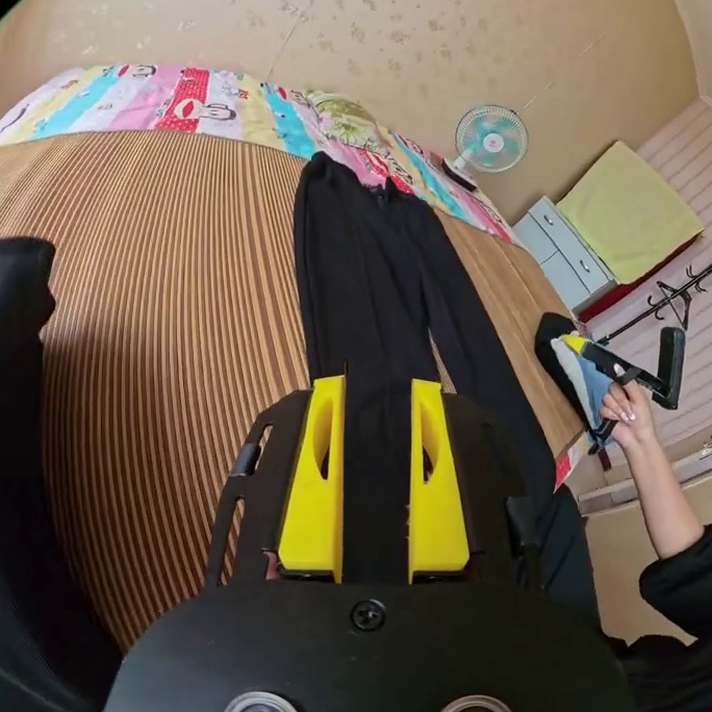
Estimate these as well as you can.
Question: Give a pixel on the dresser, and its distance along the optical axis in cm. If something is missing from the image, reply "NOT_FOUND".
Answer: column 560, row 247, 210.5cm

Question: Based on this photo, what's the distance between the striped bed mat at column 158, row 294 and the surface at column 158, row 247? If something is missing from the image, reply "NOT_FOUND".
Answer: 10.1cm

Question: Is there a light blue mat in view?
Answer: no

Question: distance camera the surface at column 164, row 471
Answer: 26.7cm

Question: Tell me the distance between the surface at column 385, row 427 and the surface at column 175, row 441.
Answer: 28.1cm

